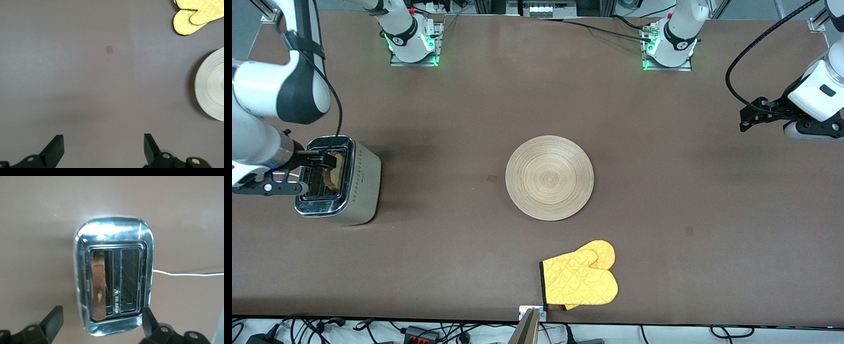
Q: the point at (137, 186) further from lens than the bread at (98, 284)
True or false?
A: True
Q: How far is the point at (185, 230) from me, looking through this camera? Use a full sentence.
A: The photo places the point at (185, 230) at a depth of 47.6 centimetres.
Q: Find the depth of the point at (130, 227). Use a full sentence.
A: Looking through the camera, the point at (130, 227) is about 24.2 centimetres away.
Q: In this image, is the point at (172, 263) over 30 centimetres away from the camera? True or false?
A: True
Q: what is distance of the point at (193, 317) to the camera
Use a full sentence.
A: The point at (193, 317) has a depth from the camera of 60.1 centimetres.
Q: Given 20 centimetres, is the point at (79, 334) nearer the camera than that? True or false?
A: False
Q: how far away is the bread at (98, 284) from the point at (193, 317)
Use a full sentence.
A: The segment joining the point at (193, 317) and the bread at (98, 284) has a length of 58.0 centimetres.
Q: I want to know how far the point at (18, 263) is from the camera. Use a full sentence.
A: The point at (18, 263) sits 38.4 centimetres from the camera.
